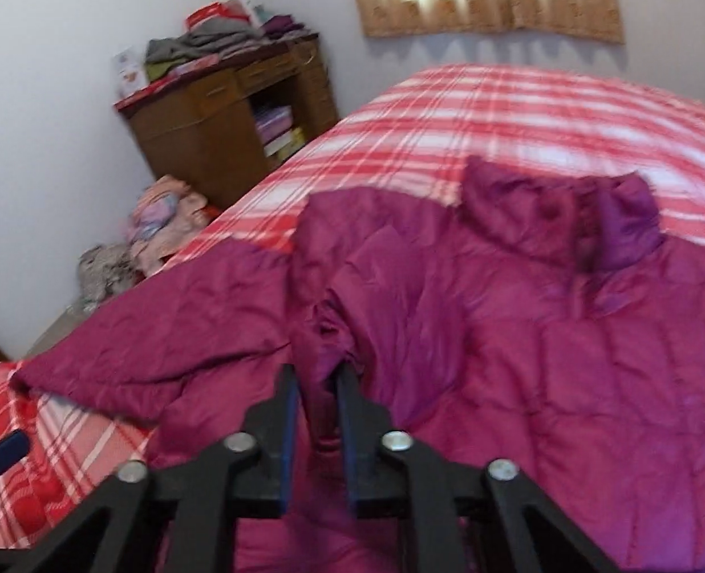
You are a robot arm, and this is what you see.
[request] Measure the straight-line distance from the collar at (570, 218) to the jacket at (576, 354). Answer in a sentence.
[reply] The jacket at (576, 354) lies at a distance from the collar at (570, 218) of about 9.4cm.
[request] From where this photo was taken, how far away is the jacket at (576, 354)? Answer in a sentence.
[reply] Along the camera's viewing axis, the jacket at (576, 354) is 15.8cm out.
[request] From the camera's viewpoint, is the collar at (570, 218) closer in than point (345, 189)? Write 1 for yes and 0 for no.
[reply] 1
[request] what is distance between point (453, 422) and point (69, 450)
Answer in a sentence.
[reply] The distance from point (453, 422) to point (69, 450) is 25.9cm.
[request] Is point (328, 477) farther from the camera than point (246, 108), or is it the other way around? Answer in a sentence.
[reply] Of point (328, 477) and point (246, 108), the more remote from the camera is point (246, 108).
